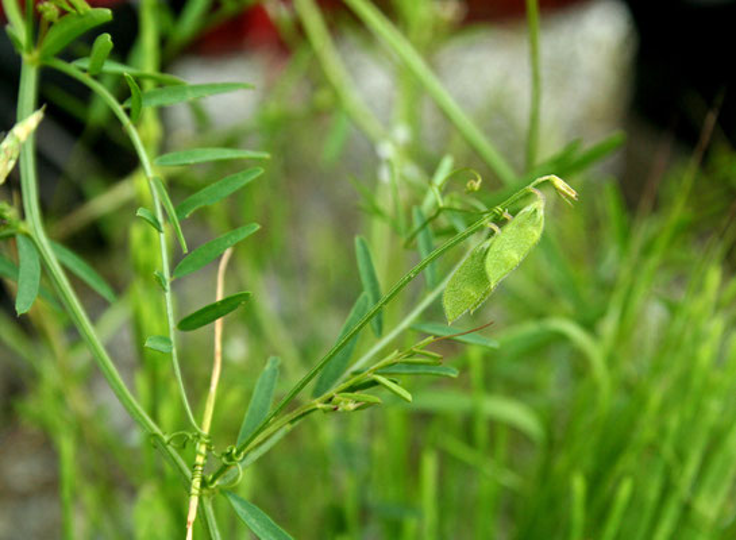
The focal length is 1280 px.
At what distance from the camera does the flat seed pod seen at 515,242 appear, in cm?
11 centimetres.
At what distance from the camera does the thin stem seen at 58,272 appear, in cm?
12 centimetres.
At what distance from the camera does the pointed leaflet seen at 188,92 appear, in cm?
14 centimetres.
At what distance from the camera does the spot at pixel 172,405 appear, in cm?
18 centimetres.
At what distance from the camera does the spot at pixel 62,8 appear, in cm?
13 centimetres.
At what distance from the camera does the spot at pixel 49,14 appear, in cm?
13 centimetres.
